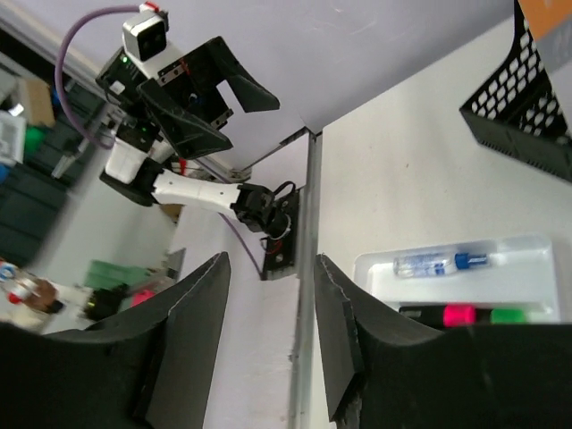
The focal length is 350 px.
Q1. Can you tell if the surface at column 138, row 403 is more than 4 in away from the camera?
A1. No.

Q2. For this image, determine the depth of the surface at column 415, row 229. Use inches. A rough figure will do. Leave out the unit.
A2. 23

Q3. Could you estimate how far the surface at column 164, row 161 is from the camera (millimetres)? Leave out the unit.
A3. 775

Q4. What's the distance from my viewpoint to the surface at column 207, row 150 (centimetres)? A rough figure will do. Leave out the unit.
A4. 41

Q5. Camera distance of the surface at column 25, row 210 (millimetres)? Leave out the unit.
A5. 2165

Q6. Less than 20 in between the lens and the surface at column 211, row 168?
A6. No.

